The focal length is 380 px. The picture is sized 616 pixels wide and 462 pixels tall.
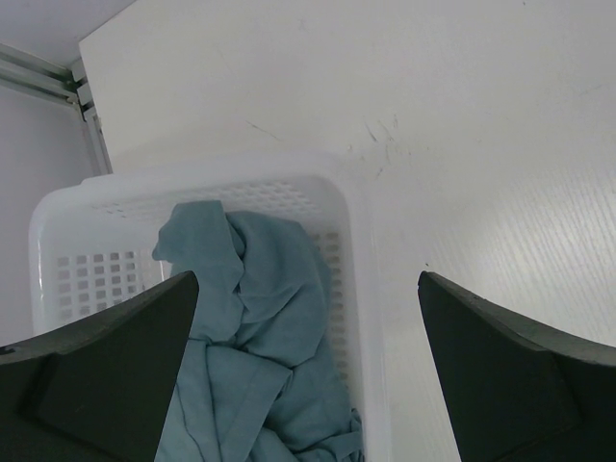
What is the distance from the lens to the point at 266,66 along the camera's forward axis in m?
0.327

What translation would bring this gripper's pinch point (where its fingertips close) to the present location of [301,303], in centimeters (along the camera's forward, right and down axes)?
(13.2, -0.5, 3.3)

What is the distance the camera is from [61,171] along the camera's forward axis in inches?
16.84

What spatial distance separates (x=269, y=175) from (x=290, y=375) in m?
0.158

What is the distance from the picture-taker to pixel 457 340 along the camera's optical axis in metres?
0.111

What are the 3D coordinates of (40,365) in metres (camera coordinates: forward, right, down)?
(0.065, -0.047, 0.022)

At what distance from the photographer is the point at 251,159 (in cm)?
21.8

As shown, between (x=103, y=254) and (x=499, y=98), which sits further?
(x=103, y=254)

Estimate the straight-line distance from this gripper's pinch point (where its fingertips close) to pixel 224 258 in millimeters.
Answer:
115

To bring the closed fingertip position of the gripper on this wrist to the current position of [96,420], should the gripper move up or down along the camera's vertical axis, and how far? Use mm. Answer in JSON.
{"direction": "down", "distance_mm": 23}

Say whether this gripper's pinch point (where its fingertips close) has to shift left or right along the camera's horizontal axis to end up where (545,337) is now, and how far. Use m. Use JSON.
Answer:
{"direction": "right", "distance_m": 0.053}

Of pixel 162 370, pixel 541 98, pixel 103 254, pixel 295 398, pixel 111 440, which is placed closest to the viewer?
pixel 111 440

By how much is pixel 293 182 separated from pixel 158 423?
143mm

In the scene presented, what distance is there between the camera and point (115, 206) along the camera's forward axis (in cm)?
27.6

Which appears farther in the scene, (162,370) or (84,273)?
(84,273)

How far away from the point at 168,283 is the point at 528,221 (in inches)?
9.42

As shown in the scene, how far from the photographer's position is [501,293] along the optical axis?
265 mm

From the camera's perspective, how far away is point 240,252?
0.851ft

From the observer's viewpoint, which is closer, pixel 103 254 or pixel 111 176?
pixel 111 176

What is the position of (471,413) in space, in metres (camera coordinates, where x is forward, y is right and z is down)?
(0.102, 0.044, 0.048)

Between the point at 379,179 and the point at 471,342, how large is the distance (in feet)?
0.677

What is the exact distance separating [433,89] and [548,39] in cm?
7.8

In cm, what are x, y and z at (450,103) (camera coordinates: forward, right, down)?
(27.4, 10.3, -9.8)

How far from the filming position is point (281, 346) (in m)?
0.291

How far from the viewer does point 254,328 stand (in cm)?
30.4

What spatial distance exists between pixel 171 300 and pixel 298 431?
206 mm

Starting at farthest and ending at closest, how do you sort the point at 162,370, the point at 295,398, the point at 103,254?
the point at 103,254, the point at 295,398, the point at 162,370
